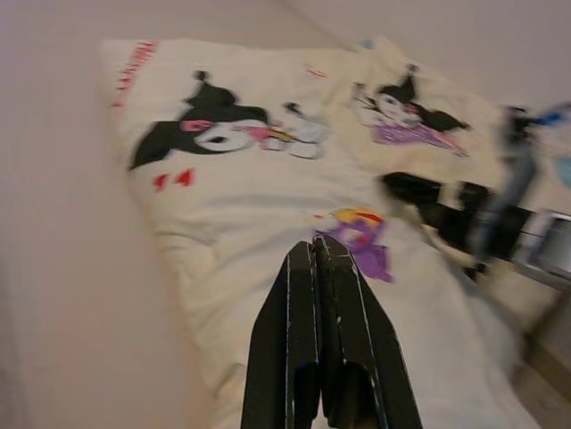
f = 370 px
(1) How far is the spot at pixel 294,190 from me, looking through this camera? Roughly is fine.
Solution: ~15 inches
(2) depth of the spot at pixel 334,382
Roughly is fine.
Solution: ~3 inches
(3) How far does the spot at pixel 449,273 lie from the point of view of this shot? Roughly is fine.
Solution: ~14 inches
(4) How far back from the lens is the spot at pixel 202,244? Roughly is fine.
Solution: ~15 inches
(5) Checking: how far is the spot at pixel 293,252 from my camera right now? Roughly is fine.
Solution: ~4 inches
(6) How far is the spot at pixel 184,264 from me, looking through this camera? Roughly is fine.
Solution: ~14 inches
(7) In this picture, how far from the camera is the spot at pixel 189,213? Roughly is fine.
Solution: ~15 inches
